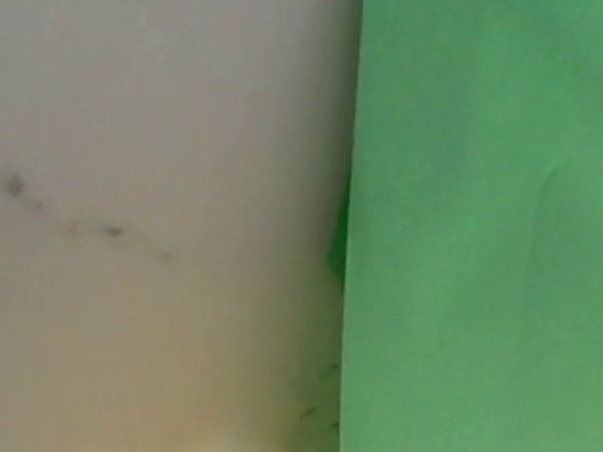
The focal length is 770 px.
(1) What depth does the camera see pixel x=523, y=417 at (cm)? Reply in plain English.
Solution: Pixel x=523, y=417 lies at roughly 11.4cm from the camera.
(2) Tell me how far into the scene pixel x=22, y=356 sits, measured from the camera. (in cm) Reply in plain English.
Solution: The camera is separated from pixel x=22, y=356 by 6.8cm.
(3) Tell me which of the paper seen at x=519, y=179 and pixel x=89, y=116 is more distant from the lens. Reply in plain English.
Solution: For the paper seen at x=519, y=179 versus pixel x=89, y=116, the deeper object is the paper seen at x=519, y=179.
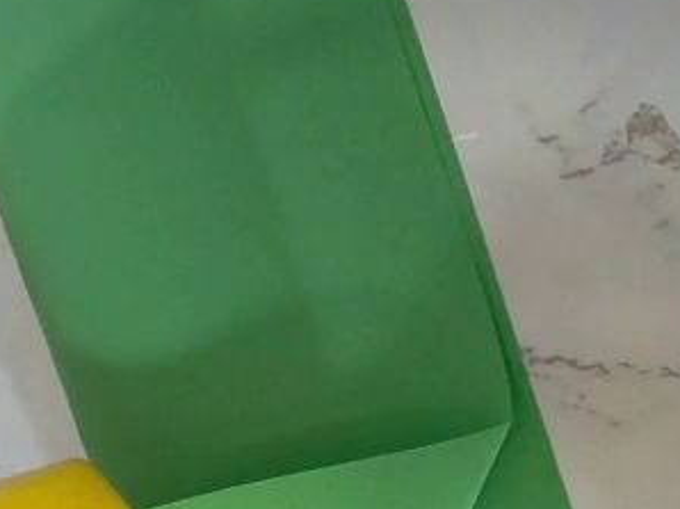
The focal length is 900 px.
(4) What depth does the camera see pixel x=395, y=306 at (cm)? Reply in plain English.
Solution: Pixel x=395, y=306 lies at roughly 12.3cm from the camera.
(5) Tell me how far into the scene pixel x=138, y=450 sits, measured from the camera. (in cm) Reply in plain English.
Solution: The camera is separated from pixel x=138, y=450 by 16.7cm.
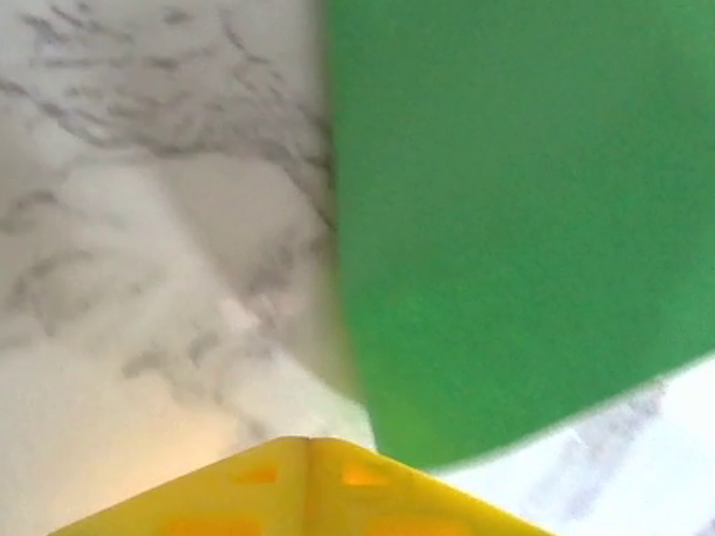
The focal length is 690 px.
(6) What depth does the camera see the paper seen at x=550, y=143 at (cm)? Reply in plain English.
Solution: The paper seen at x=550, y=143 lies at roughly 10.2cm from the camera.
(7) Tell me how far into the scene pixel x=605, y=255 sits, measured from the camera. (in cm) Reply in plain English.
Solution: The camera is separated from pixel x=605, y=255 by 11.5cm.
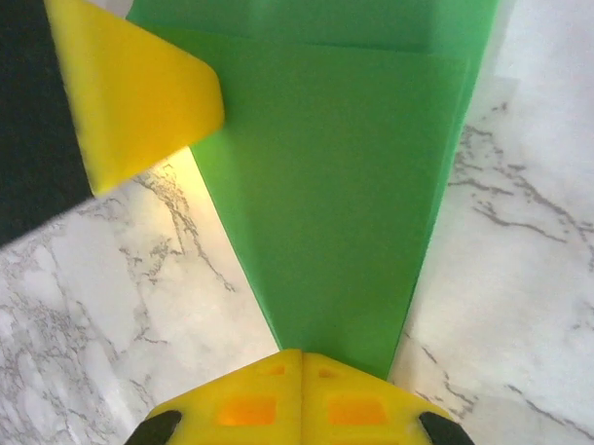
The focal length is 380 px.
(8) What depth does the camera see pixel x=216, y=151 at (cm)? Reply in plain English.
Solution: Pixel x=216, y=151 lies at roughly 10.1cm from the camera.
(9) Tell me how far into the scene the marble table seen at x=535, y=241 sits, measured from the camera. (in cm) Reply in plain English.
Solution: The camera is separated from the marble table seen at x=535, y=241 by 6.4cm.
